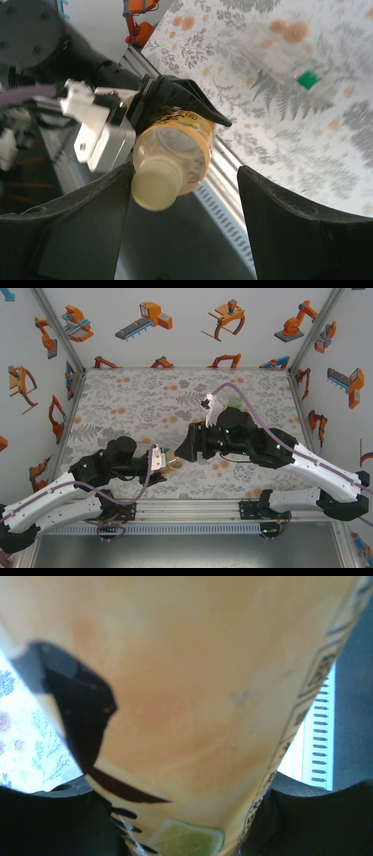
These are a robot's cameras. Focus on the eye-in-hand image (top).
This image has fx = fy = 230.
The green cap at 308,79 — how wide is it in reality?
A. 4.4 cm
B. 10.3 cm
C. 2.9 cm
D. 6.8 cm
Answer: C
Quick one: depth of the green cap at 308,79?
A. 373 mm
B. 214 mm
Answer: A
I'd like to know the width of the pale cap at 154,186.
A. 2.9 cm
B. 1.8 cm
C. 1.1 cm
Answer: A
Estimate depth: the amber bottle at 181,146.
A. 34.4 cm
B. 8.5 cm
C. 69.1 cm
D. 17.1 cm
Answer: D
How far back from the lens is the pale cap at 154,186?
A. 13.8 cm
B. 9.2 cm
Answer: A
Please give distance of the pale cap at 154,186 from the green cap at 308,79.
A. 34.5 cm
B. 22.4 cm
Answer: A
